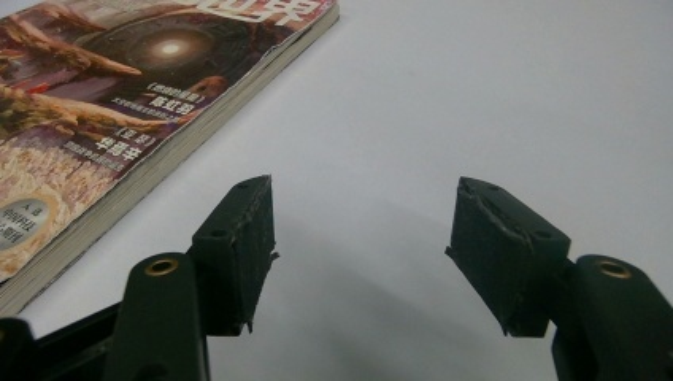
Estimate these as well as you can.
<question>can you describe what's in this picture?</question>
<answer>two black gripper fingers reach in from the bottom, open with nothing between them. a thick magazine or book with a colorful illustrated cover lies at the upper left, and the rest is a plain pale surface.</answer>
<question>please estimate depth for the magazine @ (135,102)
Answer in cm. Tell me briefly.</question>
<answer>It's about 16.7 cm away.</answer>
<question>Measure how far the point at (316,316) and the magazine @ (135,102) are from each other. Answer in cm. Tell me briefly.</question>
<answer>About 13.5 cm.</answer>
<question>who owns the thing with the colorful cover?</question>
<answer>can't tell from the photo</answer>
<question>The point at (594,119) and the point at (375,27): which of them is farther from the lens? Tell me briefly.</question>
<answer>The point at (375,27), I'd say.</answer>
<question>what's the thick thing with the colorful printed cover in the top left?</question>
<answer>it's a magazine or paperback book with asian characters on the cover.</answer>
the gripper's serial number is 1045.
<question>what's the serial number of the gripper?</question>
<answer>it's 1045</answer>
